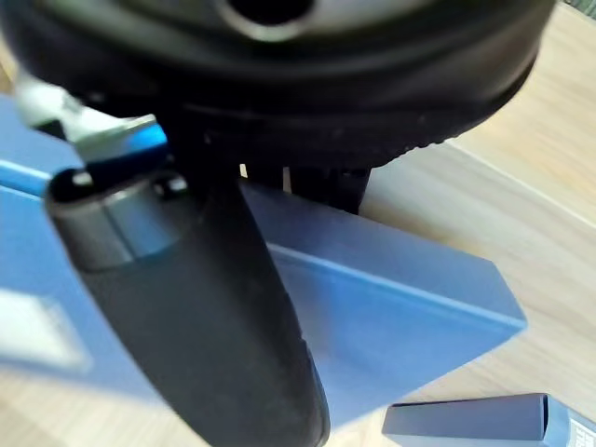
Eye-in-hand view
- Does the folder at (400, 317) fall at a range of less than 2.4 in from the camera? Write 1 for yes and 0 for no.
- 0
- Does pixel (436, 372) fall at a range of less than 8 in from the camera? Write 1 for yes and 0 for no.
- 1
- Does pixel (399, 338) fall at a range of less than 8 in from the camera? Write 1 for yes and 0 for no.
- 1
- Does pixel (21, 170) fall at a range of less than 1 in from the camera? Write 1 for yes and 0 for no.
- 0
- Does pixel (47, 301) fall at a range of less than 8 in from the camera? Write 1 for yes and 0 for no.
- 1
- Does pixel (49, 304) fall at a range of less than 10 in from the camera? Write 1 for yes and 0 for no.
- 1
